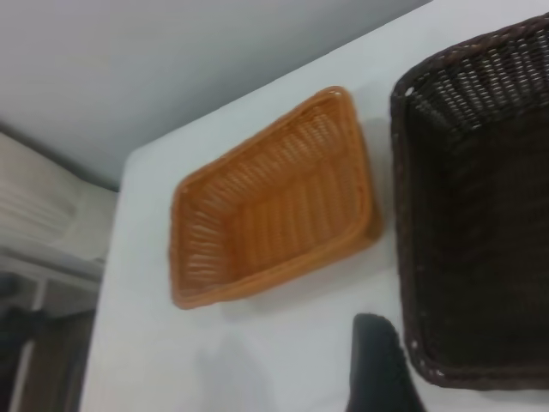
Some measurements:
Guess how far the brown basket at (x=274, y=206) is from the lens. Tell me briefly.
28.0in from the camera.

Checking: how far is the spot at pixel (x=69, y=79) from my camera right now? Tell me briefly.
Approximately 36.6in.

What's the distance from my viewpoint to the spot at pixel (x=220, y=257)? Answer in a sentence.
The camera is 28.4in from the spot at pixel (x=220, y=257).

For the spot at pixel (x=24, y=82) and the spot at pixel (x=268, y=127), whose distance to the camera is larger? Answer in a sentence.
The spot at pixel (x=24, y=82) is deeper.

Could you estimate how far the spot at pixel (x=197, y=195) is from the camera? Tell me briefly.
Roughly 28.7in from the viewpoint.

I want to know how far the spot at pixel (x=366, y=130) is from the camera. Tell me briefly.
26.4in from the camera.

